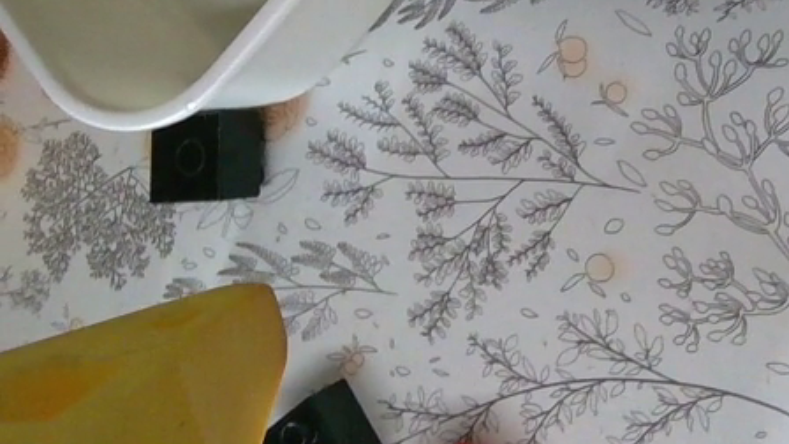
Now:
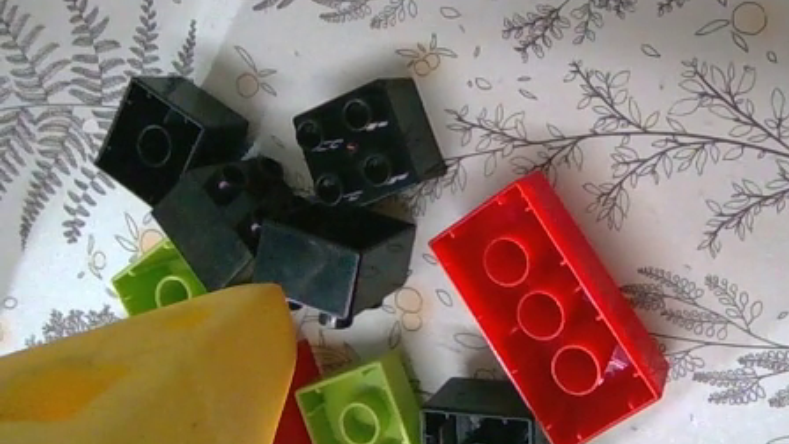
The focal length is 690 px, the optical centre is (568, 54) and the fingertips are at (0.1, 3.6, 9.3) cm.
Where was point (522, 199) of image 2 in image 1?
out of view
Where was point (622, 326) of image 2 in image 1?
out of view
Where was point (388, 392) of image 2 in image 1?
out of view
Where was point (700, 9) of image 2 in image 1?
[559, 269]
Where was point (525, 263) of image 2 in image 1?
out of view
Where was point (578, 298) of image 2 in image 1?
out of view
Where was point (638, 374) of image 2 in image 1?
out of view
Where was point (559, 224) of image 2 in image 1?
out of view
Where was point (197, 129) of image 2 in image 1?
out of view
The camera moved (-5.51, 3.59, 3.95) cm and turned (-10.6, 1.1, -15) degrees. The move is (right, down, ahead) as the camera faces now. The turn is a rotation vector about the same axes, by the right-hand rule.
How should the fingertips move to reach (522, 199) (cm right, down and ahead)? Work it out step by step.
In image 1: out of view, so can't triangulate
Depth by eye ≈ 18.3 cm
Right of the camera = (x − centre x) × depth ÷ focal length = (522 − 568) × 18.3 ÷ 690 = -1.2 cm
Down from the camera = (y − centre y) × depth ÷ focal length = (199 − 54) × 18.3 ÷ 690 = 3.8 cm
Offset = (right, down, depth) − fingertips = (-1.2, 3.8, 18.3) − (0.1, 3.6, 9.3) = (-1.3, 0.2, 9.0) cm
If I closed now, would that point be between the fingertips? no
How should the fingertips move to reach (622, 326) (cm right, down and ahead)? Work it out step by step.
In image 1: out of view, so can't triangulate
Depth by eye ≈ 17.2 cm
Right of the camera = (x − centre x) × depth ÷ focal length = (622 − 568) × 17.2 ÷ 690 = 1.3 cm
Down from the camera = (y − centre y) × depth ÷ focal length = (326 − 54) × 17.2 ÷ 690 = 6.8 cm
Offset = (right, down, depth) − fingertips = (1.3, 6.8, 17.2) − (0.1, 3.6, 9.3) = (1.2, 3.2, 7.9) cm
If I closed now, would that point be between the fingertips? no
